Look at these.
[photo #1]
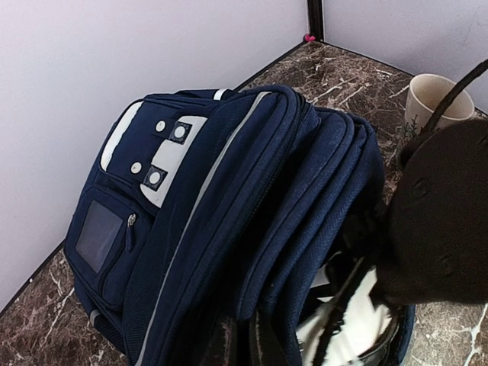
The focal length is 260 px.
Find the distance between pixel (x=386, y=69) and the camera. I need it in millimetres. 490 millimetres, roughly.
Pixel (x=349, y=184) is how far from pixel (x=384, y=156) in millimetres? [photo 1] My estimate is 348 millimetres.
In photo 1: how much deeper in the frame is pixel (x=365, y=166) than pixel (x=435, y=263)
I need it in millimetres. Something like 29 millimetres.
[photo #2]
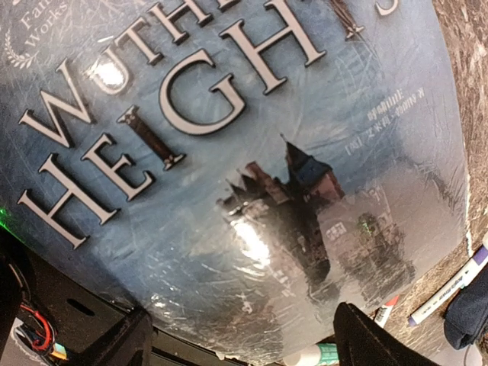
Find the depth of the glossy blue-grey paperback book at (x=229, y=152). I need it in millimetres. The camera is 62 millimetres from the glossy blue-grey paperback book at (x=229, y=152).
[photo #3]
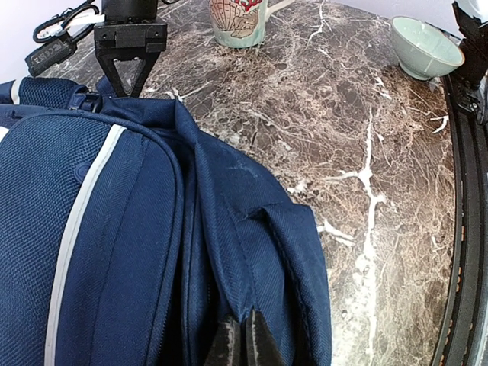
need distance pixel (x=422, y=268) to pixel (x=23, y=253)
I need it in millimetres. roughly 291 millimetres
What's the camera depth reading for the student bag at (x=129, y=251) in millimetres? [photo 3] 115 millimetres from the camera.
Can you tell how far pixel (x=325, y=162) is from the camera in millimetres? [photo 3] Pixel (x=325, y=162) sits about 239 millimetres away.
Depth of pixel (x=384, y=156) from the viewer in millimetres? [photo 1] Looks like 375 millimetres.
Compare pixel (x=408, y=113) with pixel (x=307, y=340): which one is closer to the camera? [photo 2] It's pixel (x=408, y=113).
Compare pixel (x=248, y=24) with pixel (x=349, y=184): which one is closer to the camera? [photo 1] Pixel (x=349, y=184) is closer.
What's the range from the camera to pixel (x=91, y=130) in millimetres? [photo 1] It's 396 millimetres away.
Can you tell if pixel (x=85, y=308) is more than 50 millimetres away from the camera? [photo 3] yes
